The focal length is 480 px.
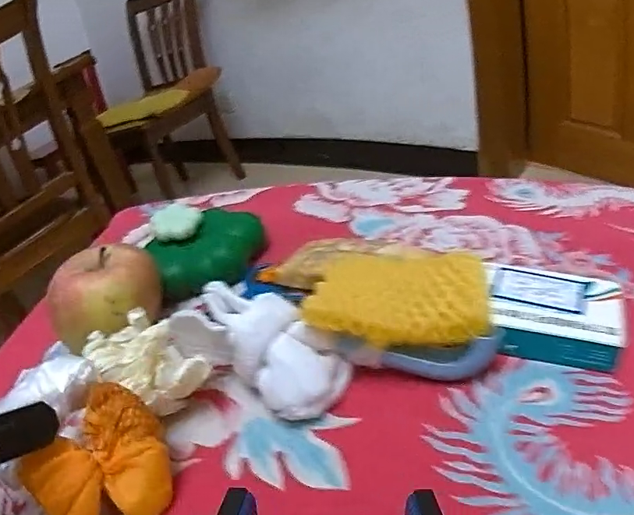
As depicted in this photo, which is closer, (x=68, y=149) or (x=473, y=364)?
(x=473, y=364)

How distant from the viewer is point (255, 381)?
8.23 inches

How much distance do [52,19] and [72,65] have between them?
1.506 m

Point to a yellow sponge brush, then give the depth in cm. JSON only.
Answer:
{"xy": [397, 301], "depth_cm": 21.1}

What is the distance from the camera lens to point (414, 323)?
0.201 metres

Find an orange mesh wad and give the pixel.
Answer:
[112, 460]

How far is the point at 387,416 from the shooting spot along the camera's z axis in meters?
0.201

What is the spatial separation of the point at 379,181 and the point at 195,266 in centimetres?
17.9

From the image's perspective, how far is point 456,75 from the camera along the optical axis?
1.414m

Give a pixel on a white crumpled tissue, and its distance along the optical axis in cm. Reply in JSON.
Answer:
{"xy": [284, 351], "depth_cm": 20.5}

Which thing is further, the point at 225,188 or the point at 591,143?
the point at 225,188

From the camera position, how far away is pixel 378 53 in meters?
1.525

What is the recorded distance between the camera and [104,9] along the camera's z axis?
206.2 cm

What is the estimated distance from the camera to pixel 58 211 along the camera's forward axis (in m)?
1.002

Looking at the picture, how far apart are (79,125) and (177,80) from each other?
2.467 feet

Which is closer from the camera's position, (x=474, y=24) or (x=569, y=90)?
(x=474, y=24)

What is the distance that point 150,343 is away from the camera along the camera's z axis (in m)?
0.212

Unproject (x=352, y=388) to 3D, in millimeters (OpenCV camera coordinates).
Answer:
(17, 61, 218)

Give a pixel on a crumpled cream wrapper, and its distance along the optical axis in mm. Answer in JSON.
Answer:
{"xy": [147, 359], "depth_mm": 208}

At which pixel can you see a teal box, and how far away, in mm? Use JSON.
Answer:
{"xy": [561, 312], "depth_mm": 207}

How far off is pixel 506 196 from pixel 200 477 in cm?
29.2

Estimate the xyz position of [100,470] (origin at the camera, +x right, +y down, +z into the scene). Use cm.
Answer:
(-9.2, 8.4, 17.3)
